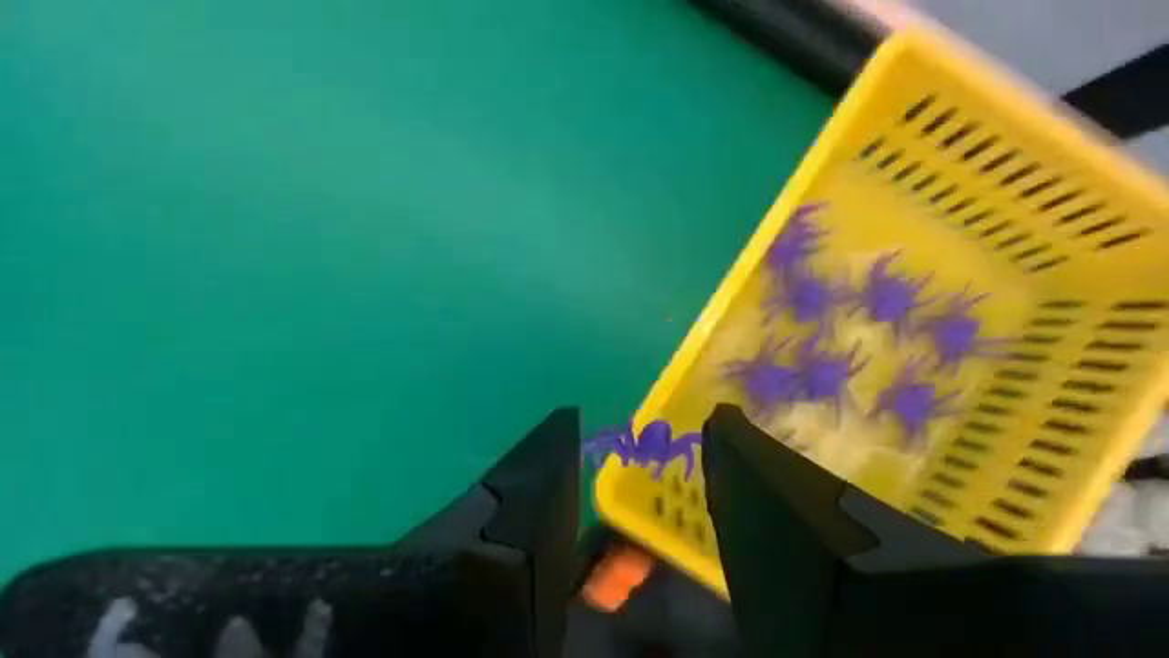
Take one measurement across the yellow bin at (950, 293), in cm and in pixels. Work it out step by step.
Physical size ≈ 11.2 cm
Edges: (740, 255), (1105, 496)
Size in the image = √((1105 - 740)² + (496 - 255)²) = 437 px
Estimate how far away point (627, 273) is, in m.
0.22
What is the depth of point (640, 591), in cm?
20.1
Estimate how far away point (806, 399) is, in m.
0.20
